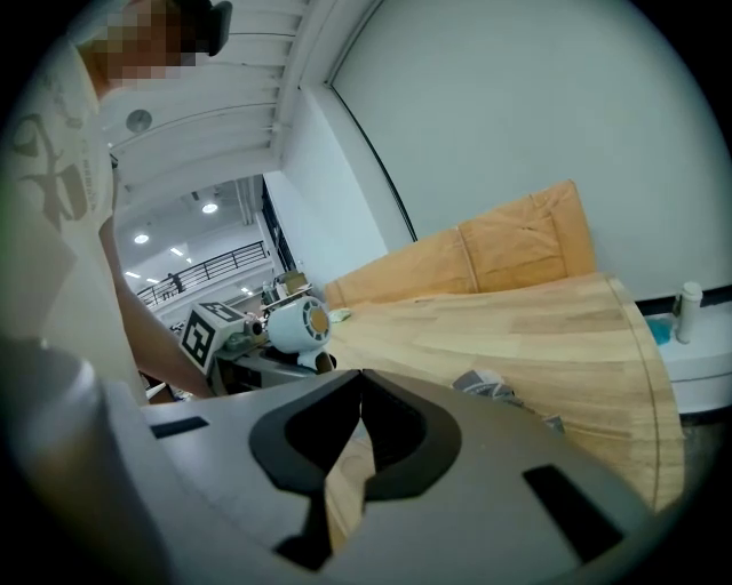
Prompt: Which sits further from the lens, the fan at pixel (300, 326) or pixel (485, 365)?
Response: Pixel (485, 365).

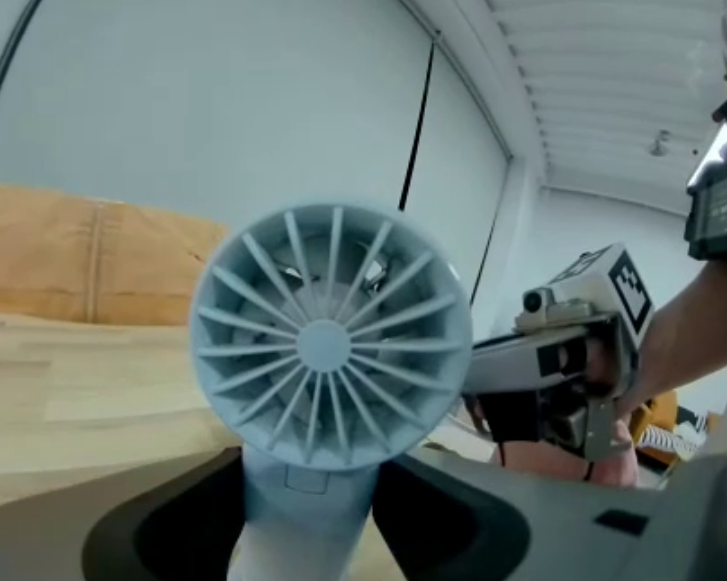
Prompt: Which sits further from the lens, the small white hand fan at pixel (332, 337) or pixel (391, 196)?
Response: Pixel (391, 196).

